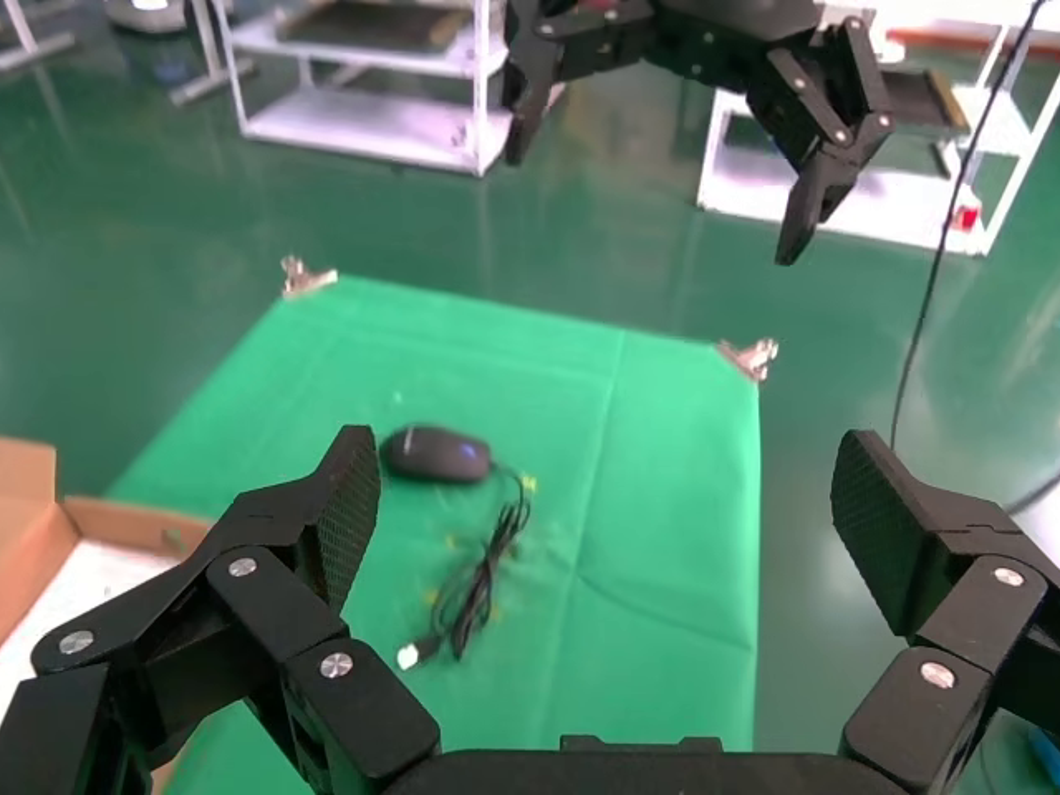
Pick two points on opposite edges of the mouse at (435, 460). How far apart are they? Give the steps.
Actual size ≈ 5.2 cm
Endpoints: (433, 481), (439, 428)
Apparent size = √((439 - 433)² + (481 - 428)²) = 53 px
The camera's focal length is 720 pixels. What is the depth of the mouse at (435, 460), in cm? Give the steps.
Depth = focal length × actual size / apparent size = 720 × 5.2 / 53 = 70.6 cm
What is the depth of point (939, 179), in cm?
269.0
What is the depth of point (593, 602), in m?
0.61
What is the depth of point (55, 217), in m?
2.23
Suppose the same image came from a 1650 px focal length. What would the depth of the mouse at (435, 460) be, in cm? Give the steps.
Depth = focal length × actual size / apparent size = 1650 × 5.2 / 53 = 161.9 cm
